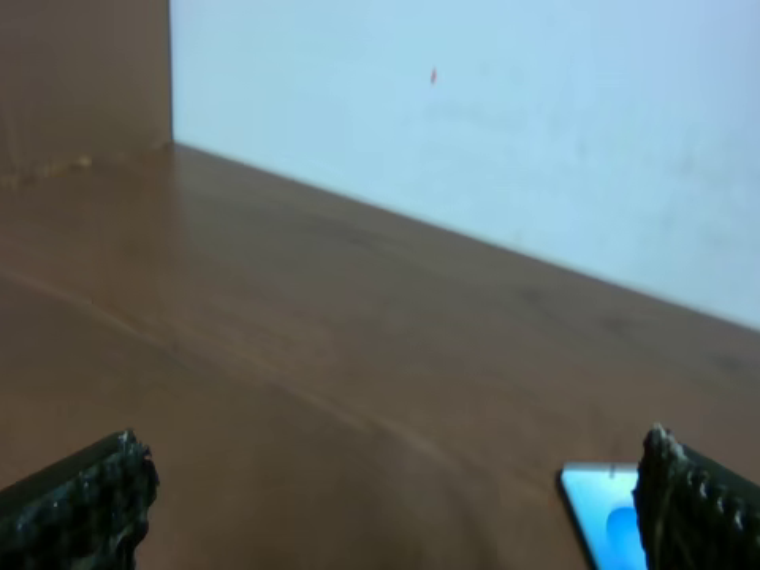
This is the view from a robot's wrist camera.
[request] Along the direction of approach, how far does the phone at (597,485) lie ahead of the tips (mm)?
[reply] 161 millimeters
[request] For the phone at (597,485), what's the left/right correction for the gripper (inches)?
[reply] 4.9 inches right
